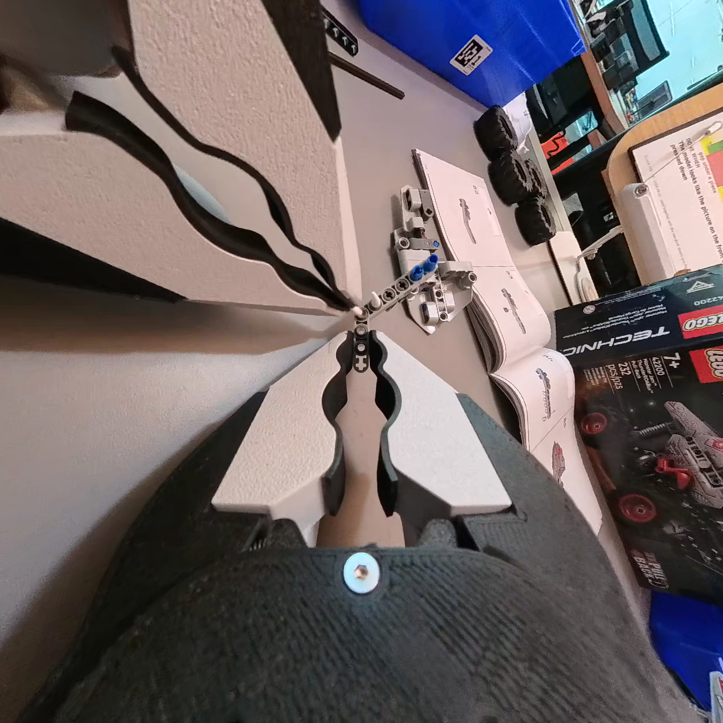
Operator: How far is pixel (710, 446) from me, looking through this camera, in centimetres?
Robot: Its depth is about 26.8cm.
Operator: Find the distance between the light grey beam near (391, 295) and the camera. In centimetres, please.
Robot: Roughly 14.9cm from the viewpoint.
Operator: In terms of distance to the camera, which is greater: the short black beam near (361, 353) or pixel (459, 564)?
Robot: The short black beam near (361, 353) is the farther one.
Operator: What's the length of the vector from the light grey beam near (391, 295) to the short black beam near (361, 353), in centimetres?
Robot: Straight line: 3.3cm.
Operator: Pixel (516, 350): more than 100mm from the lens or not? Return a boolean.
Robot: true
